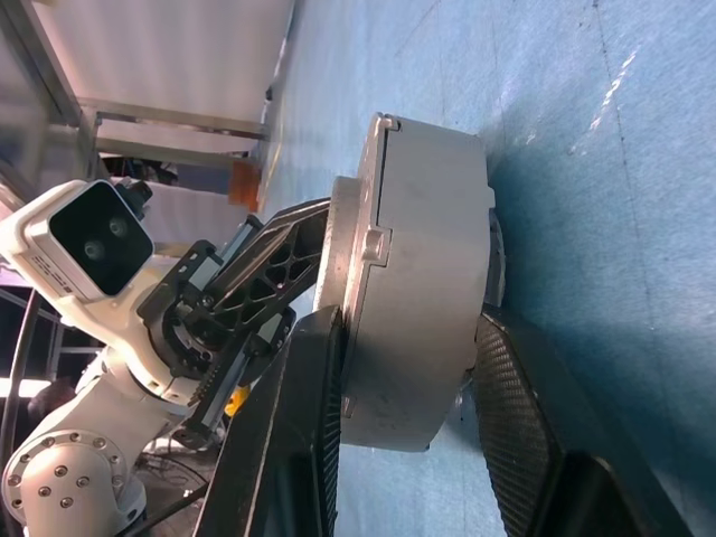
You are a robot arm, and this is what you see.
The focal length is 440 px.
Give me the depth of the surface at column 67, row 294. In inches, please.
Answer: 6.6 in.
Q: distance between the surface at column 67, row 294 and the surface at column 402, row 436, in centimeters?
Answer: 14.1 cm.
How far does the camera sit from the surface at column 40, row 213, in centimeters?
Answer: 16.2 cm.
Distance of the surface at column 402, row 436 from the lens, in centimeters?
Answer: 10.4 cm.
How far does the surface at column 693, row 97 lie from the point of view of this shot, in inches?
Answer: 3.0 in.
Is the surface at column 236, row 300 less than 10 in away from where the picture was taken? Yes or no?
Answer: Yes.
